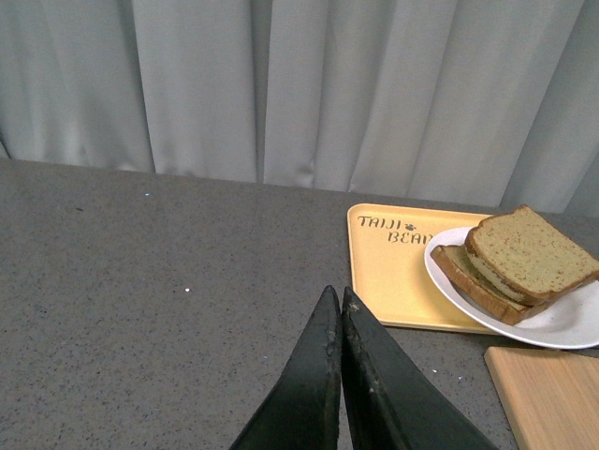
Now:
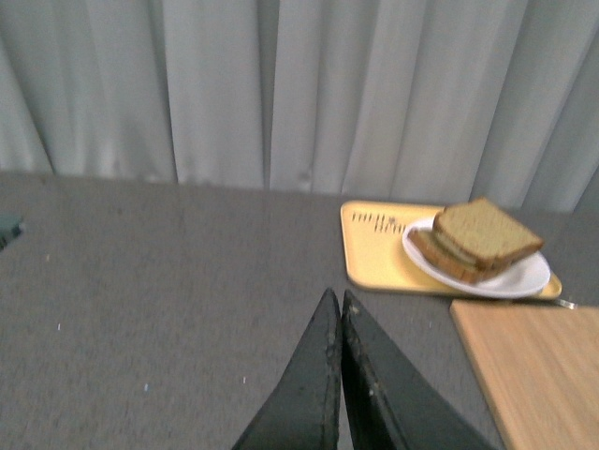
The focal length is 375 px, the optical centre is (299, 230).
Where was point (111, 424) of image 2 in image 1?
out of view
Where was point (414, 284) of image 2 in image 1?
[438, 319]
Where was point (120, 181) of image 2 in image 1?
[86, 169]
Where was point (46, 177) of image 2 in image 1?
[0, 161]
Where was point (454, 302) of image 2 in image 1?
[491, 349]
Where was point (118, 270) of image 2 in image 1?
[64, 290]
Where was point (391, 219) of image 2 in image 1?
[409, 227]
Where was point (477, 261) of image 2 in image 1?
[525, 297]
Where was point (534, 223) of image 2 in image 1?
[580, 235]
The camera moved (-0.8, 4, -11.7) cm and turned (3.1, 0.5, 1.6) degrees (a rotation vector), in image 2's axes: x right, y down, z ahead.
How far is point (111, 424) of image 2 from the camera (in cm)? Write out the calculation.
Match in image 1: out of view, so can't triangulate
Depth by eye ≈ 34.2 cm
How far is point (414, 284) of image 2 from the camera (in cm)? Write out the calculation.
Match in image 1: (438, 319)
Lens distortion: small
With the camera's turn undone = (438, 319) rotated by (-3.1, -0.5, -1.6) degrees = (439, 336)
Parallax in y = 336 − 284 = 52 px
Pixels from centre = 336 − 230 = 106 px
Depth = (focal length × move down − pixels from centre × move ahead) / parallax = (375 × 4 − 106 × (-11.7)) / 52 = (1500 − (-1240.2)) / 52 = 2740.2 / 52 = 52.7 cm
